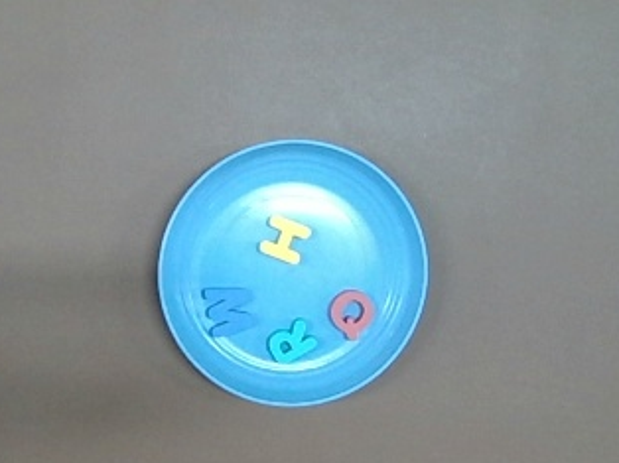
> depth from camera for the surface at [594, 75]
0.598 m
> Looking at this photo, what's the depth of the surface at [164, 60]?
0.560 m
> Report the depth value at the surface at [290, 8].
0.569 m
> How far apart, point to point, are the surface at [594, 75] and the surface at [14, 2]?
0.424 m
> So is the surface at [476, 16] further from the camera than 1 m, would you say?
No
